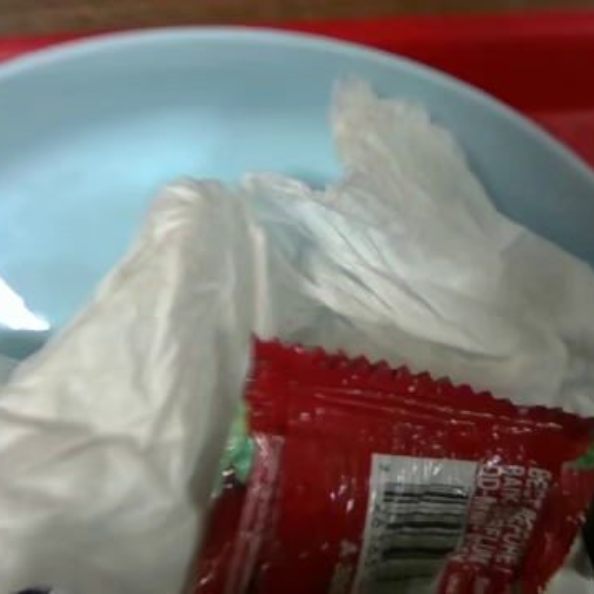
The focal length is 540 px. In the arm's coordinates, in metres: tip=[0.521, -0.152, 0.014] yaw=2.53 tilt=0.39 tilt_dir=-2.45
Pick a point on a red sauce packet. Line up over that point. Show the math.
Red sauce packet: at (408, 485)
Spot straight below the gripper: (322, 488)
Offset right in the picture ≈ 0.008 m
Offset up in the picture ≈ 0.013 m
Picture right, in the arm's axes = (cos(yaw), sin(yaw)) = (cos(2.53), sin(2.53)) = (-0.819, 0.574)
Picture up, in the arm's axes = (-sin(yaw), cos(yaw)) = (-0.574, -0.819)
Move = offset right * picture right + offset up * picture up = 0.008 * (-0.819, 0.574) + 0.013 * (-0.574, -0.819) = (-0.014, -0.006) m
Target = tip + move = (0.521, -0.152) + (-0.014, -0.006) = (0.507, -0.158) m
Distance to move = sqrt((-0.014)^2 + (-0.006)^2) = 0.015 m
Lined up before the move (within 0.02 m)? 0.015 < 0.02, so yes
